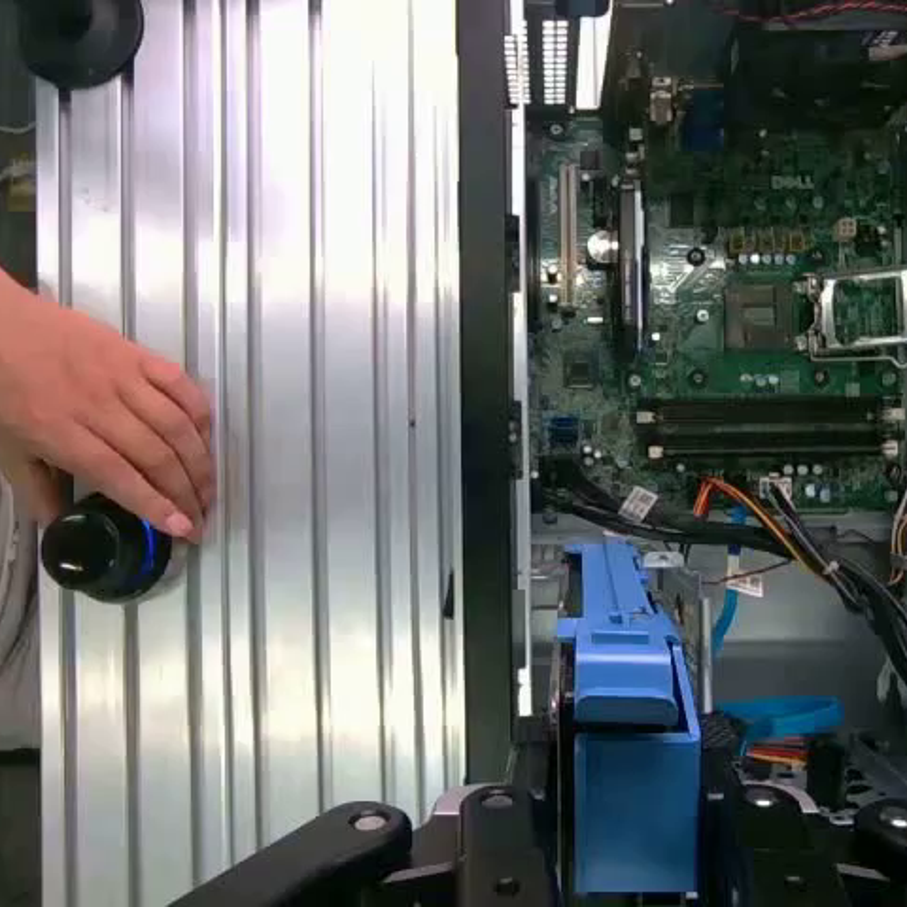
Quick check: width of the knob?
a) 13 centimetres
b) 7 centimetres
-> b) 7 centimetres
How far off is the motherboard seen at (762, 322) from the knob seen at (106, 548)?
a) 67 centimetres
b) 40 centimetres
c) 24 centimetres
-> b) 40 centimetres
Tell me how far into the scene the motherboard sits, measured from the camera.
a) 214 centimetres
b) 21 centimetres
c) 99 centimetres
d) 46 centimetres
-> d) 46 centimetres
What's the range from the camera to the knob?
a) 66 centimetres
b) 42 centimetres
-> b) 42 centimetres
